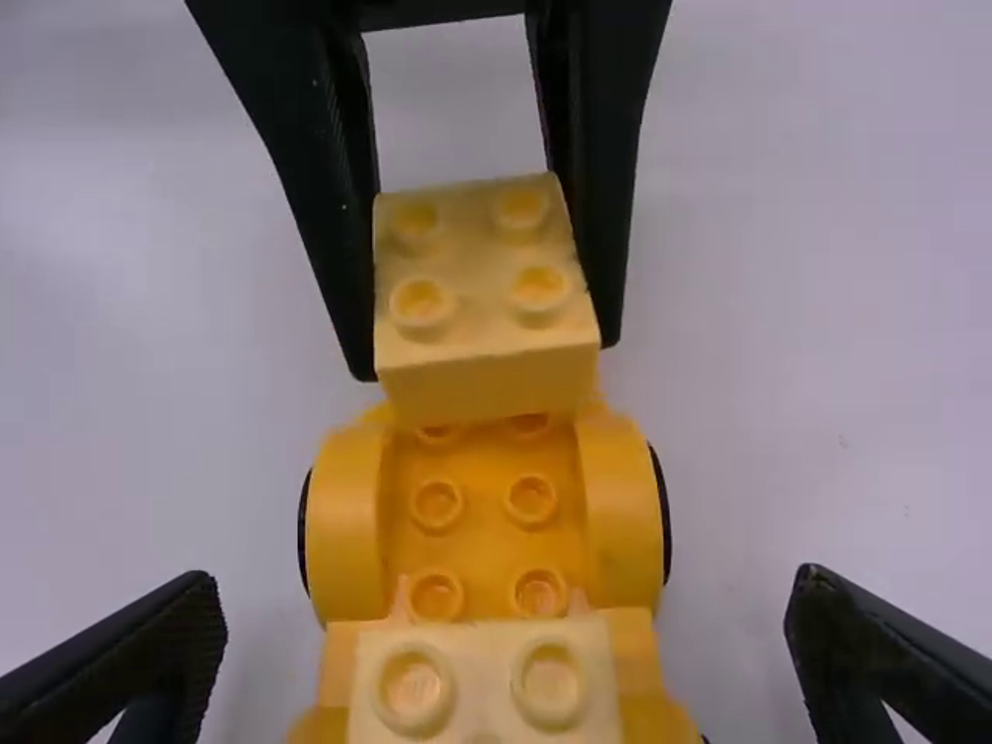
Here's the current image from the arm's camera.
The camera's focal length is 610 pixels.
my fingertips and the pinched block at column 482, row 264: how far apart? Around 0.052m, I'd say.
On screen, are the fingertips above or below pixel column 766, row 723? The fingertips appear above pixel column 766, row 723 in the picture.
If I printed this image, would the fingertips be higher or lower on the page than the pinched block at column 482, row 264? In the image, the fingertips appear lower than the pinched block at column 482, row 264.
